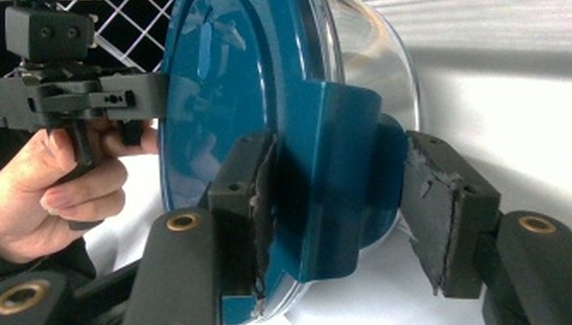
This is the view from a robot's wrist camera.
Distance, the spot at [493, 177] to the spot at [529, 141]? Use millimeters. ~18 mm
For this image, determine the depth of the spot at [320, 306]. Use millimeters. Roughly 172 mm from the viewpoint.
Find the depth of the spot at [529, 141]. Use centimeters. Close to 13.2 cm.
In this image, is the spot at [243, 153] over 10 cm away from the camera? No
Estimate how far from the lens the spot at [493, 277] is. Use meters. Maybe 0.065 m.
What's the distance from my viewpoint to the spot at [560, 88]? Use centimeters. Somewhere near 13.4 cm.
